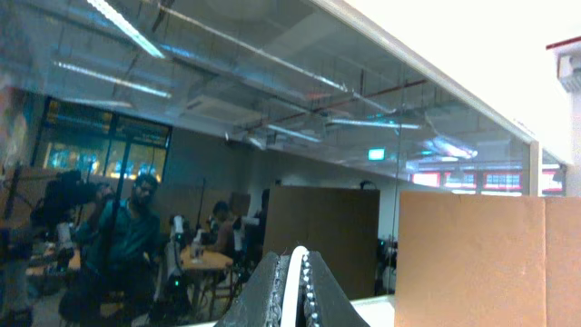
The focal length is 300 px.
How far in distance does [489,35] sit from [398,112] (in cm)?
61.3

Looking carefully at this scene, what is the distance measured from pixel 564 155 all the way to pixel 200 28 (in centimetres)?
283.8

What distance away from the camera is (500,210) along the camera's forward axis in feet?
2.73

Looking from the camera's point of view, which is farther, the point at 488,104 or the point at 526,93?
the point at 526,93

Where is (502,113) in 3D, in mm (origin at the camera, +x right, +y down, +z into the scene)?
(990, -240, 1377)

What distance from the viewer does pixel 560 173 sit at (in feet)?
8.88

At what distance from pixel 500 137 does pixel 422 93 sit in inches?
35.07

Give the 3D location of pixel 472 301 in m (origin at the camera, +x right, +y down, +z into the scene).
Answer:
(0.517, 0.394, 0.839)

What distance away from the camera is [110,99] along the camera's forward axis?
123.8cm

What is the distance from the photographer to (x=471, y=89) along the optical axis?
1.15 metres

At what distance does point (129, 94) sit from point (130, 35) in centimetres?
33.9

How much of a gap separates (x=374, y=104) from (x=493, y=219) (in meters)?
0.98

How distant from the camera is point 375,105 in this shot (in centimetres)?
168.5

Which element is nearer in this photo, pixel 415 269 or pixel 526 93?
pixel 415 269

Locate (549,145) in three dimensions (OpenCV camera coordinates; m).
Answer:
(1.784, -0.126, 2.023)

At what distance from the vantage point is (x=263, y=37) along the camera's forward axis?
1107mm

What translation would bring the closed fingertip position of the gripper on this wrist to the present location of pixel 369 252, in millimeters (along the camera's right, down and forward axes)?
(329, 348, 1165)

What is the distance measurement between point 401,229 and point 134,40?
3.833 ft

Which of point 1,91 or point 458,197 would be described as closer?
point 458,197

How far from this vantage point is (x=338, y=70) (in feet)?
4.56

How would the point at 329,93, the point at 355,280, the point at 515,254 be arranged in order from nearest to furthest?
the point at 515,254 → the point at 355,280 → the point at 329,93

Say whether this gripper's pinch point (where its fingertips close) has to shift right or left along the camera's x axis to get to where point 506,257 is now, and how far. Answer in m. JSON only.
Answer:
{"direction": "right", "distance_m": 0.585}

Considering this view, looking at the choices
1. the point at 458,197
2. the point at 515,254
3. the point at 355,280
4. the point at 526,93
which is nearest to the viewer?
the point at 515,254

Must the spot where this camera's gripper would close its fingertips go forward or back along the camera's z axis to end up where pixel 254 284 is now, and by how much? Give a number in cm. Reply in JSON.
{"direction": "back", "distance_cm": 2.4}

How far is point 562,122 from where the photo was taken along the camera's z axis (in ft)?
7.51

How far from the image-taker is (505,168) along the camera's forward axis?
222.4 centimetres

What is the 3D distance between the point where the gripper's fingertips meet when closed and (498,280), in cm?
94.8
